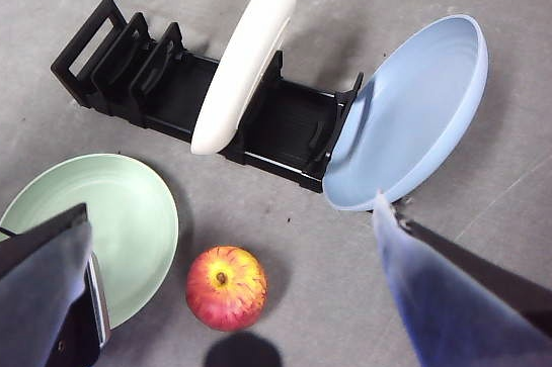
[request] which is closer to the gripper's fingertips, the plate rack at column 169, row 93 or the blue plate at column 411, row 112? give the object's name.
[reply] the blue plate
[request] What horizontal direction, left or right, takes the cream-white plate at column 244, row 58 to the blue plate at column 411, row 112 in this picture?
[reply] right
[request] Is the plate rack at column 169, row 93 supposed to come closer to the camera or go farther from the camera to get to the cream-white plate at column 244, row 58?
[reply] closer
